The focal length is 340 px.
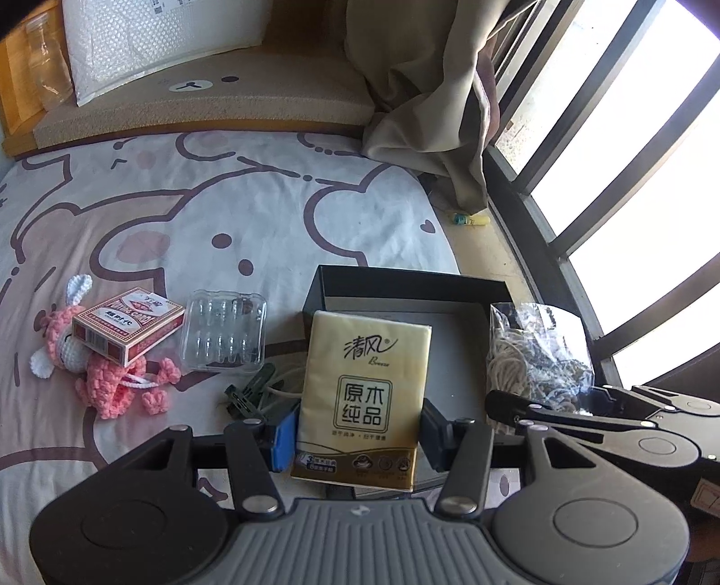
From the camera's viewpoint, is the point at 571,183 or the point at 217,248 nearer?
the point at 217,248

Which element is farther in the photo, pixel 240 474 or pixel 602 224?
pixel 602 224

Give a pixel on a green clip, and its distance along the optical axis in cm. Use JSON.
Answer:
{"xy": [254, 390], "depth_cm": 24.6}

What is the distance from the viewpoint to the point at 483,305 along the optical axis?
1.143 ft

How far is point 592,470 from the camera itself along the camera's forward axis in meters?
0.062

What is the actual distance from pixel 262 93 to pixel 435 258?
33.4cm

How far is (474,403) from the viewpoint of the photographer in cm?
31.8

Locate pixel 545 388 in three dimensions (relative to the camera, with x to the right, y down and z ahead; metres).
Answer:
(0.112, 0.036, 0.177)

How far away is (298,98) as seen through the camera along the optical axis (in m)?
0.385

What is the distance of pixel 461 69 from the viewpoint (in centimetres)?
31.0

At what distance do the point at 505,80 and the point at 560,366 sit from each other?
0.564 meters

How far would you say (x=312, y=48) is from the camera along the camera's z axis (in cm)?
51.5

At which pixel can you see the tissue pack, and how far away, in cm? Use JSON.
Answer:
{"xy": [364, 396], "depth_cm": 13.2}

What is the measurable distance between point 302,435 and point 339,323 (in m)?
0.048

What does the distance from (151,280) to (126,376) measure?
10.7 cm

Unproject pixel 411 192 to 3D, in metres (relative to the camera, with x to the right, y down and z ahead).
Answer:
(0.075, -0.194, 0.449)

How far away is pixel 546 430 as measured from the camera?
8.9 centimetres

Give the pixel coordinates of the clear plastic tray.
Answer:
(223, 332)

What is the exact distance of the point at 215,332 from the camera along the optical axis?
0.263m
